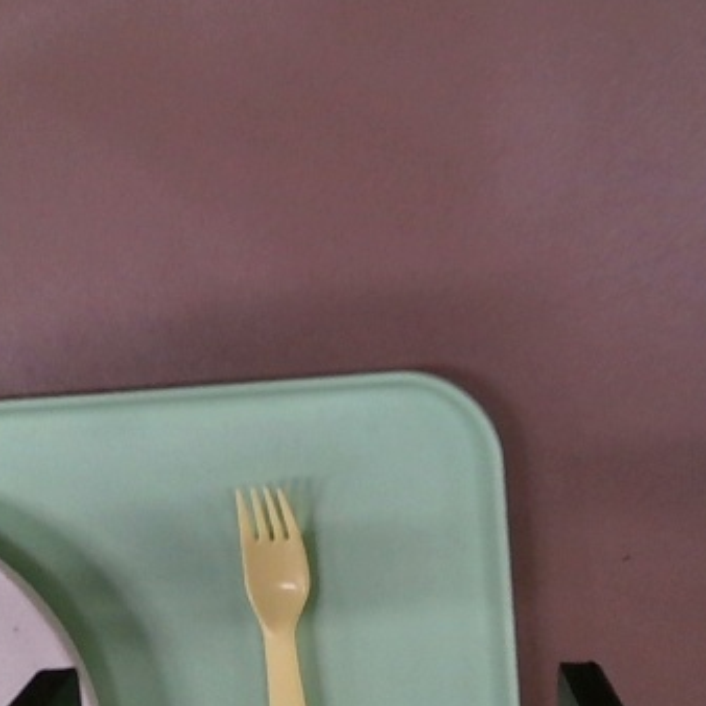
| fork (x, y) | (287, 671) |
